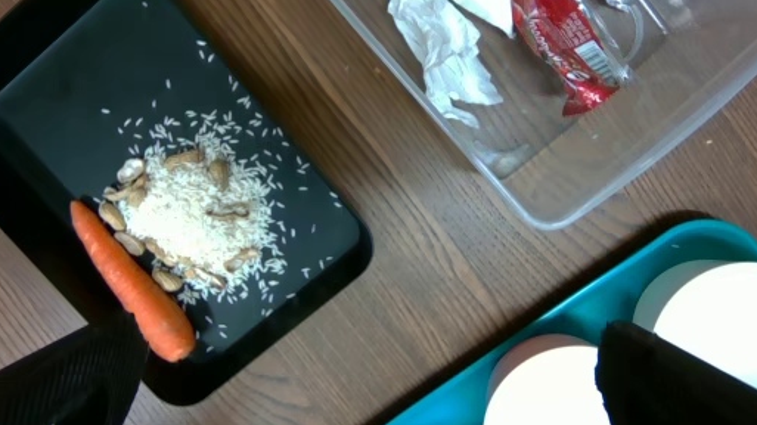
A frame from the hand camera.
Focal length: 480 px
Teleop check — nudging the hand 70 mm forward, would it still be short of the carrot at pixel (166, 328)? Yes
what's the forward distance to the red wrapper from the fingertips along the approach axis
Give it in millimetres. 249 mm
Check the distance from my fingertips to the black tray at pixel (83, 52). Give it in millimetres. 330 mm
What planar nudge makes the fingers point straight at the red wrapper in millimetres? Right 116 mm / up 21 mm
How should I move, left or right, to get my gripper in line with the carrot? Left
